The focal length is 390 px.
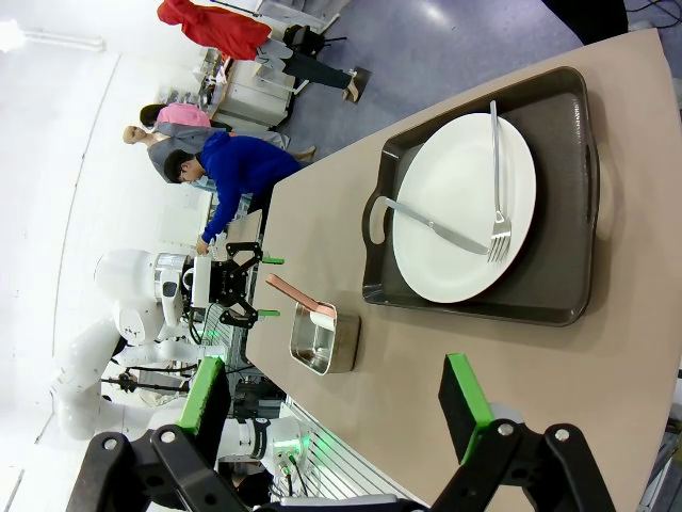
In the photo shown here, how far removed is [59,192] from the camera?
3.765 metres

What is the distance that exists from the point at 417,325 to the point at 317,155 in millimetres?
3049

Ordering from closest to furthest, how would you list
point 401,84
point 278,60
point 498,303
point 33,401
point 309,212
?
point 498,303 → point 309,212 → point 401,84 → point 278,60 → point 33,401

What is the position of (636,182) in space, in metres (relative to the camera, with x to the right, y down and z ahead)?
(0.289, -0.078, 0.295)

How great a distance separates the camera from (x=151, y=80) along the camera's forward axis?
437.5 cm

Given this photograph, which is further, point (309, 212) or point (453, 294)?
point (309, 212)

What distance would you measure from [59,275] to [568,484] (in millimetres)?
5004

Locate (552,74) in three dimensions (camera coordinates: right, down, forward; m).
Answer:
(0.246, -0.220, 0.367)

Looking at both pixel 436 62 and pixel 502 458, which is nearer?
pixel 502 458

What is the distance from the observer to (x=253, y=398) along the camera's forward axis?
252.0 cm

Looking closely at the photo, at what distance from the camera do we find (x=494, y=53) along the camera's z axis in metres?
1.602

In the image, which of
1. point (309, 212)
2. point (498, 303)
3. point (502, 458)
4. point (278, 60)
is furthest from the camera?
point (278, 60)

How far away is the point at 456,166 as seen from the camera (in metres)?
0.519

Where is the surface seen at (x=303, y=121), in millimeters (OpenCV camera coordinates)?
(-404, -1487, 3863)

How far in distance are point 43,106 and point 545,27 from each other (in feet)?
17.644

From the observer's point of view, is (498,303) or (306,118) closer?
(498,303)

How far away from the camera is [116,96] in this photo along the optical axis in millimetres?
4137

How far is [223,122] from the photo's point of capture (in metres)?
4.441

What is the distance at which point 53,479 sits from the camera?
2615mm

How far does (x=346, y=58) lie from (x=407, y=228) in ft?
10.373

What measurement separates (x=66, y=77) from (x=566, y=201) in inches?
224.46

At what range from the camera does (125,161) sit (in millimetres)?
4197

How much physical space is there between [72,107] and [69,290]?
2.348 meters
